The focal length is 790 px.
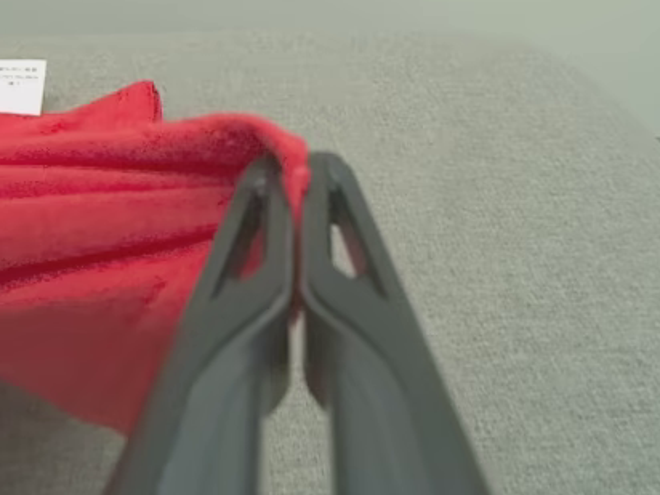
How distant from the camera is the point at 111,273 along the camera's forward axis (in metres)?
0.12

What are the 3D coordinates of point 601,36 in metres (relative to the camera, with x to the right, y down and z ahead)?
(0.292, -0.226, 0.850)

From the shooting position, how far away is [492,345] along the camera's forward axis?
0.960 ft

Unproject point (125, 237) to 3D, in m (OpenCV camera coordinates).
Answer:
(-0.030, -0.001, 0.116)

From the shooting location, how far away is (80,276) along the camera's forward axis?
0.394ft

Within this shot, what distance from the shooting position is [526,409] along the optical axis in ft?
0.90

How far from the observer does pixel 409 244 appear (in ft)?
1.07

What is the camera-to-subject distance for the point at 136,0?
739mm

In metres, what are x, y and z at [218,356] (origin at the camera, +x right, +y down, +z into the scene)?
(-0.010, 0.010, 0.074)

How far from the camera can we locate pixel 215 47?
1.463 ft

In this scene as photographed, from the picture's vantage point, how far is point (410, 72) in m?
0.44

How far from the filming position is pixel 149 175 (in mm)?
117

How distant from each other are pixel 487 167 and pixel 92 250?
0.926ft
